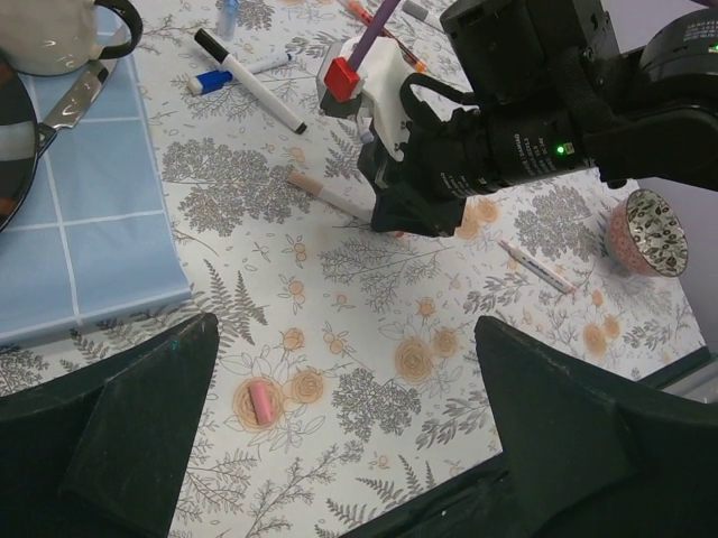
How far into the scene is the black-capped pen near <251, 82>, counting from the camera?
Around 39.6 centimeters.
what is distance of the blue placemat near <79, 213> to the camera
I'd estimate 31.7 centimeters.
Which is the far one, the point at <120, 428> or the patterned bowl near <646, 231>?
The patterned bowl near <646, 231>, it's more distant.
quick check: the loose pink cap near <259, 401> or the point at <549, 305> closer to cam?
Should be the loose pink cap near <259, 401>.
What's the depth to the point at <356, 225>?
Approximately 41.9 centimeters.
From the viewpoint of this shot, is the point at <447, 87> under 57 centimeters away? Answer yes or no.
yes
